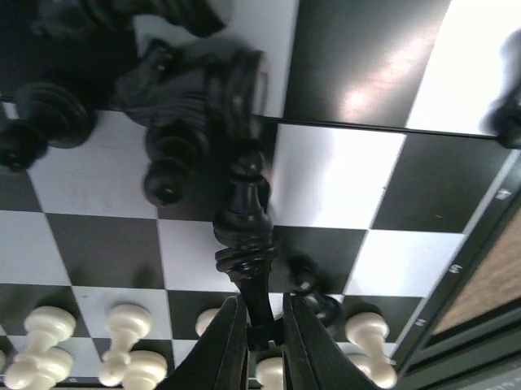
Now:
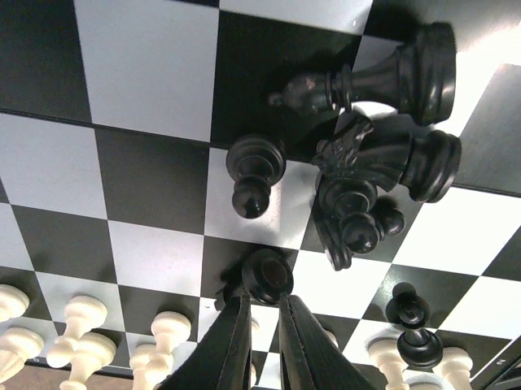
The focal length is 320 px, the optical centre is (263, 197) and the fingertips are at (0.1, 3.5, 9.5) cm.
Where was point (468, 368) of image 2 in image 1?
[381, 332]
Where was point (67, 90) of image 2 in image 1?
out of view
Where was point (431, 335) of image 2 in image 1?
[328, 301]
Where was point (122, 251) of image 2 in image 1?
out of view
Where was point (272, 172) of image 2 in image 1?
[63, 121]
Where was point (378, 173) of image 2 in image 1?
[183, 108]
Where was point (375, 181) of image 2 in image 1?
[187, 119]
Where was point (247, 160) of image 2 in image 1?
[26, 109]
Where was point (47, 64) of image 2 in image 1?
out of view
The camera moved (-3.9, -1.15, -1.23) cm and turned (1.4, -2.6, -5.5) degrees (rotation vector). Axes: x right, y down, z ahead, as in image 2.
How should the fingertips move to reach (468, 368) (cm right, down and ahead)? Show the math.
In image 1: (381, 332)
Lens distortion: small
Without the rotation = (381, 332) rotated by (-1.4, 2.6, 5.5) degrees = (385, 355)
Shift in x = 385 - 468 = -83 px
Pixels from centre = 385 - 263 = 122 px
Depth = (focal length × move right - pixels from centre × move ahead) / shift = (320 × (-3.9) - 122 × (-1.23)) / (-83) = (-1248 - (-150.06)) / (-83) = -1097.94 / (-83) = 13.2 cm
Right of the camera = (x - centre x) × depth / focal length = (468 - 263) × 13.2 / 320 = 8.5 cm
Down from the camera = (y - centre y) × depth / focal length = (368 - 197) × 13.2 / 320 = 7.1 cm
Offset = (right, down, depth) - fingertips = (8.5, 7.1, 13.2) - (0.1, 3.5, 9.5) = (8.4, 3.6, 3.7) cm
Is that point where the fingertips would close? no
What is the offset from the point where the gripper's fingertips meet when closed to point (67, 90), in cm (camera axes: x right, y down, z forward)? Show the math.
In image 1: out of view, so can't triangulate
Depth by eye ≈ 8.0 cm
Right of the camera = (x - centre x) × depth / focal length = (67 - 263) × 8.0 / 320 = -4.9 cm
Down from the camera = (y - centre y) × depth / focal length = (90 - 197) × 8.0 / 320 = -2.7 cm
Offset = (right, down, depth) - fingertips = (-4.9, -2.7, 8.0) - (0.1, 3.5, 9.5) = (-5.0, -6.2, -1.5) cm
Is that point where the fingertips would close? no
